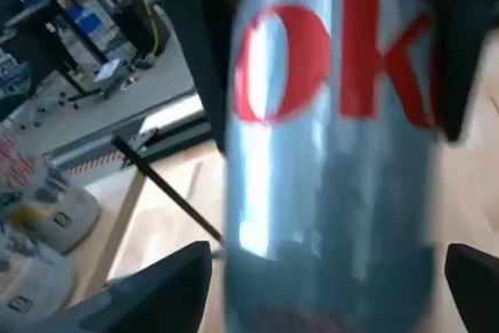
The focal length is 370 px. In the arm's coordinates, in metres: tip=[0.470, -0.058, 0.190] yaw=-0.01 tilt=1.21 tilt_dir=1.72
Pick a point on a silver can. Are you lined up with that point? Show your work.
Silver can: pixel (332, 139)
Going straight down, the gripper lands at: (330, 258)
Offset right in the image ≈ 0.015 m
Offset up in the image ≈ 0.001 m
Image right, in the arm's axes = (cos(yaw), sin(yaw)) = (cos(-0.01), sin(-0.01)) = (1.000, -0.010)
Image up, in the arm's axes = (-sin(yaw), cos(yaw)) = (0.010, 1.000)
Move = offset right * image right + offset up * image up = 0.015 * (1.000, -0.010) + 0.001 * (0.010, 1.000) = (0.015, 0.001) m
New position = tip + move = (0.470, -0.058) + (0.015, 0.001) = (0.485, -0.057) m
Distance to move = sqrt(0.015^2 + 0.001^2) = 0.015 m
Lined up (within 0.02 m)? 0.015 < 0.02, so yes
